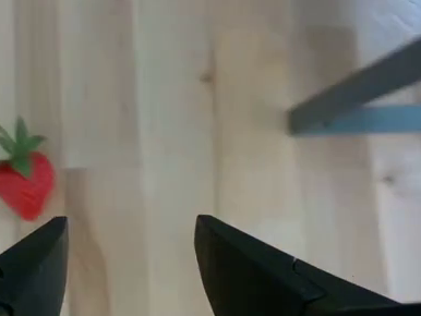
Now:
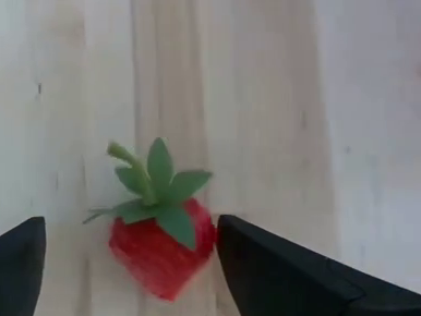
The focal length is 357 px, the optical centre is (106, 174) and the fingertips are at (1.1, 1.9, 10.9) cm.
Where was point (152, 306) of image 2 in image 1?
[21, 226]
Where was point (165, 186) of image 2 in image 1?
[21, 145]
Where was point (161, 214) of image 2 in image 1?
[19, 163]
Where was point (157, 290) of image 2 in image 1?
[23, 214]
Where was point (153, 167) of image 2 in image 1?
[18, 135]
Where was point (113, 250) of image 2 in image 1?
out of view
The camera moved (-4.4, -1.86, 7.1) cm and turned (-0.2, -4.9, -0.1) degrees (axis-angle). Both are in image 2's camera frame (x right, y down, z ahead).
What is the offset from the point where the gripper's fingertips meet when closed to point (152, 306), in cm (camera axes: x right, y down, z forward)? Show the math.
In image 1: (21, 226)
Lens distortion: small
With the camera's turn undone = (21, 226) rotated by (0.2, 4.9, 0.1) degrees = (53, 224)
Shift in x = 53 - 152 = -99 px
Pixels from centre = 53 - 106 = -53 px
Depth = (focal length * move right - pixels from centre * move ahead) / shift = (357 * (-4.4) - (-53) * 7.1) / (-99) = (-1570.8 - (-376.3)) / (-99) = -1194.5 / (-99) = 12.1 cm
Right of the camera = (x - centre x) * depth / focal length = (152 - 106) * 12.1 / 357 = 1.6 cm
Down from the camera = (y - centre y) * depth / focal length = (306 - 174) * 12.1 / 357 = 4.5 cm
From the fingertips = (right, down, depth) - fingertips = (1.6, 4.5, 12.1) - (1.1, 1.9, 10.9) = (0.5, 2.6, 1.2) cm
Between the fingers? no
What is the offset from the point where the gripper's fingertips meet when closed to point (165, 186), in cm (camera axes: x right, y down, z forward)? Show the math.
In image 1: (21, 145)
Lens distortion: small
With the camera's turn undone = (21, 145) rotated by (0.2, 4.9, 0.1) degrees = (53, 144)
Shift in x = 53 - 165 = -112 px
Pixels from centre = 53 - 106 = -53 px
Depth = (focal length * move right - pixels from centre * move ahead) / shift = (357 * (-4.4) - (-53) * 7.1) / (-112) = (-1570.8 - (-376.3)) / (-112) = -1194.5 / (-112) = 10.7 cm
Right of the camera = (x - centre x) * depth / focal length = (165 - 106) * 10.7 / 357 = 1.8 cm
Down from the camera = (y - centre y) * depth / focal length = (186 - 174) * 10.7 / 357 = 0.4 cm
From the fingertips = (right, down, depth) - fingertips = (1.8, 0.4, 10.7) - (1.1, 1.9, 10.9) = (0.7, -1.5, -0.2) cm
Between the fingers? maybe
